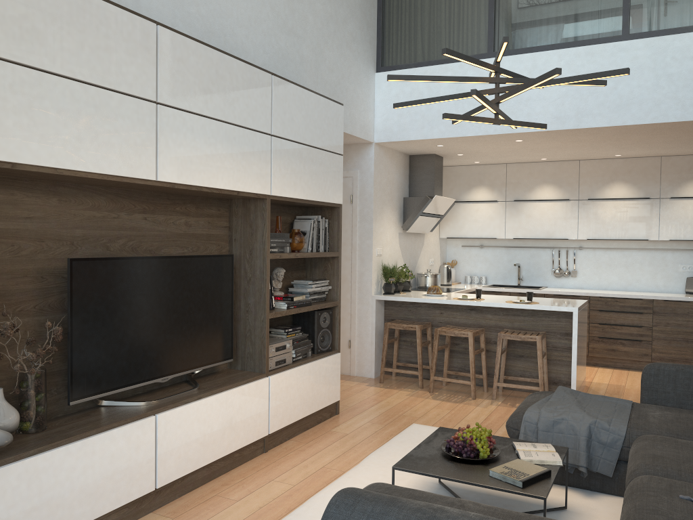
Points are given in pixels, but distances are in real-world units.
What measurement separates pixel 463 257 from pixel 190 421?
5512 millimetres

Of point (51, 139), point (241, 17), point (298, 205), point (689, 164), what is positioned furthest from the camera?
point (689, 164)

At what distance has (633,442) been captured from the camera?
10.7 ft

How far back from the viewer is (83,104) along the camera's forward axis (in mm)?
2621

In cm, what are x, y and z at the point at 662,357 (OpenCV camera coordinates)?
(344, 107, 654)

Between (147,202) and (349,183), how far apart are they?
3.09m

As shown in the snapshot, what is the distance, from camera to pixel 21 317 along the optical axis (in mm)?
2745

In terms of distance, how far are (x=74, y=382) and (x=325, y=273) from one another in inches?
92.4

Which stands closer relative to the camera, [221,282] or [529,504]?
[529,504]

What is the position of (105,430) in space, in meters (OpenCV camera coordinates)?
(-1.12, 0.79, 2.79)

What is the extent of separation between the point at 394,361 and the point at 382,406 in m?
1.13

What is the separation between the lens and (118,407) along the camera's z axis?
3.11 metres

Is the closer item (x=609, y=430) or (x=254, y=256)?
(x=609, y=430)

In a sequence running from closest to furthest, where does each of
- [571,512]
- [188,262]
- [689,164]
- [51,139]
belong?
[51,139] → [571,512] → [188,262] → [689,164]

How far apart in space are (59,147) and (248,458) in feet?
7.30

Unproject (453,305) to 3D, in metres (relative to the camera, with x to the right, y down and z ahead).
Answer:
(1.07, 0.45, 5.97)

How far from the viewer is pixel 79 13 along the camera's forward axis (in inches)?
102

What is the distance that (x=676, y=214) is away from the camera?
668cm

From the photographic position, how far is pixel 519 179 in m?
7.46

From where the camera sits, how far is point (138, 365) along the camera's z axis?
3.20 metres

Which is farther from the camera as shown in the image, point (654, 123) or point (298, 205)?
point (654, 123)

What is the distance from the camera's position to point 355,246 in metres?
6.20

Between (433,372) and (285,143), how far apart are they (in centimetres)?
267
